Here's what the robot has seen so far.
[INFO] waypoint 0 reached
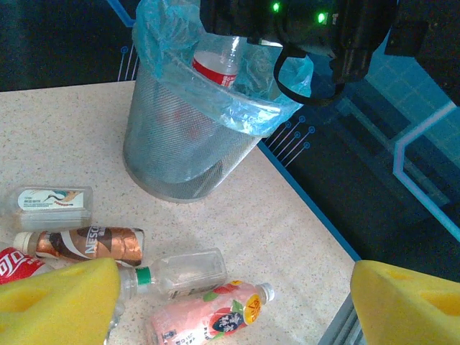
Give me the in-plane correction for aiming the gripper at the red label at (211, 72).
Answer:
To line the gripper up with the red label at (211, 72), it should move 2.9 centimetres to the left and 2.6 centimetres up.
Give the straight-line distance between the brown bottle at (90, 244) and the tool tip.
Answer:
The separation between the fingertips and the brown bottle at (90, 244) measures 34.8 centimetres.
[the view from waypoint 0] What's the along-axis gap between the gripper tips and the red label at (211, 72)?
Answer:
The remaining forward travel before the fingers are even with the red label at (211, 72) is 28.6 centimetres.
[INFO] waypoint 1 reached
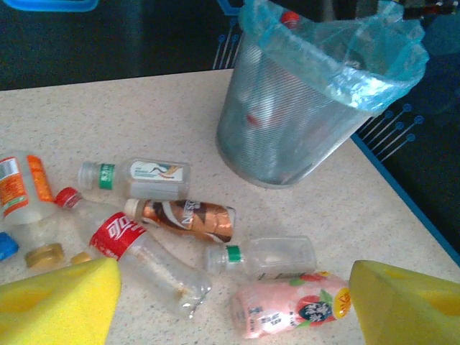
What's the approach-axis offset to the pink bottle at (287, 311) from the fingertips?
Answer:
The fingertips would draw level with the pink bottle at (287, 311) after a forward move of 17.8 centimetres.
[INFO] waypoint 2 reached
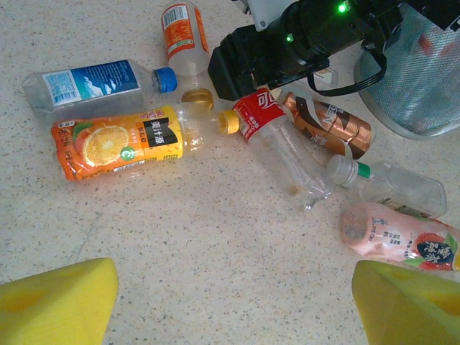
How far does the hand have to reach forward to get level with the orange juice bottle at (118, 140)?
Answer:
The orange juice bottle at (118, 140) lies ahead of the gripper tips, along the gripper axis, by 19.5 centimetres.
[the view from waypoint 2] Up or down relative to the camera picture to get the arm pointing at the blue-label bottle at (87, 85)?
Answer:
As shown by the wrist cam, the gripper reaches the blue-label bottle at (87, 85) in aim by moving up.
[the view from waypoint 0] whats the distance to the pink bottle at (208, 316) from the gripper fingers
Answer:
Straight-line range from the fingertips to the pink bottle at (208, 316): 34.1 centimetres.
